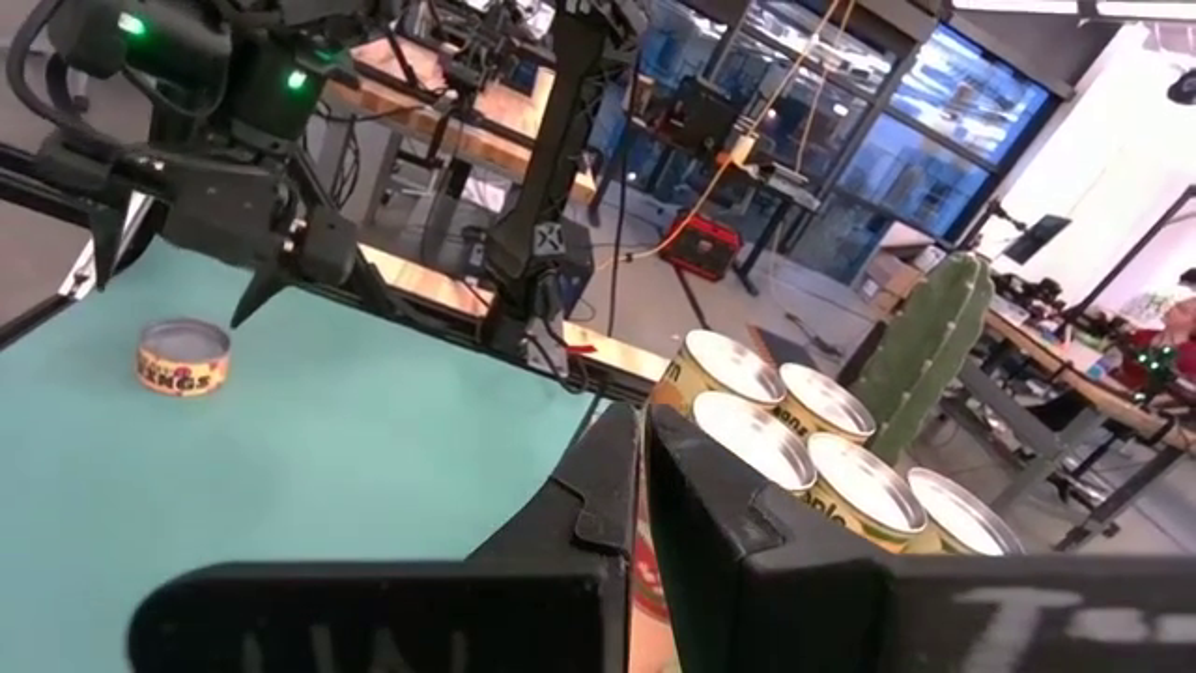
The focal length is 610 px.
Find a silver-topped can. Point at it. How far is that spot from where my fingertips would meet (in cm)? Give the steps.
Where the fingertips would meet: at (653, 435), depth ≈ 10.9 cm
Silver-topped can: at (754, 436), depth ≈ 29.8 cm
Forward = object depth - fingertip depth = 29.8 - 10.9 = 18.9 cm
Right of the fingertips ≈ 6.8 cm
Down from the fingertips ≈ 3.3 cm
Total distance = sqrt(forward^2 + right^2 + down^2) = sqrt(18.9^2 + 6.8^2 + 3.3^2) = 20.4 cm
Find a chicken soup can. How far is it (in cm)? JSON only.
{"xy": [819, 408], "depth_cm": 36.0}
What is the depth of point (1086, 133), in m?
4.058
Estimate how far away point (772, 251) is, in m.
4.967
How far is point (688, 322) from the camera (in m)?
3.568
